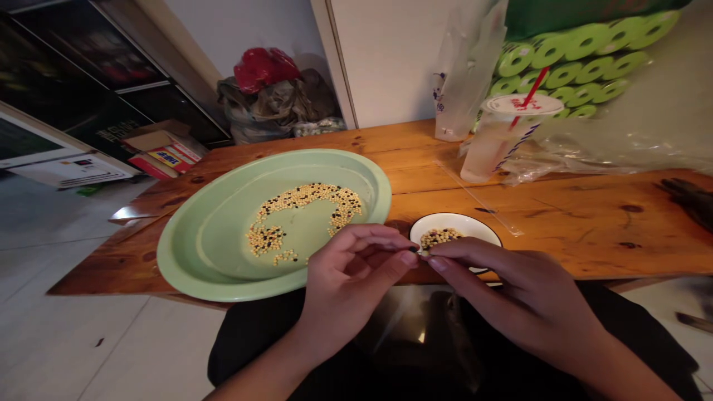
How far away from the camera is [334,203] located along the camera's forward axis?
1.238 ft

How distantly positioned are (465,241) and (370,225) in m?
0.068

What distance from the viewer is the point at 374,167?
292mm

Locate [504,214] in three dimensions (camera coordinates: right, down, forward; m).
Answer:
(0.249, 0.027, 0.305)

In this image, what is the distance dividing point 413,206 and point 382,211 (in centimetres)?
14.2

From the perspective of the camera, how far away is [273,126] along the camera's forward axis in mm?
1136

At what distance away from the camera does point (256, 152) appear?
2.064 ft

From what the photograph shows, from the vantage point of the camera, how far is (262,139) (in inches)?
54.35

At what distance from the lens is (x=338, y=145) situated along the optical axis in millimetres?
576

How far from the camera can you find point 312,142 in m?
0.621

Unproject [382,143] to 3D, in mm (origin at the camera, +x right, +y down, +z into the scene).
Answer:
(65, -244, 543)

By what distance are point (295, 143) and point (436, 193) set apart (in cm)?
53.8

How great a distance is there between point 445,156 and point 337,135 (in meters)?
0.390

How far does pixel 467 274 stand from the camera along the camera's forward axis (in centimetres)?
11.6

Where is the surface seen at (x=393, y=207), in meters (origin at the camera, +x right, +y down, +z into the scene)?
(0.064, 0.013, 0.354)

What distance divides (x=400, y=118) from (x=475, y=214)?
0.528 metres

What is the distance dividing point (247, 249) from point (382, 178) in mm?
300

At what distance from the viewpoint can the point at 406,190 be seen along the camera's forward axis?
382 millimetres
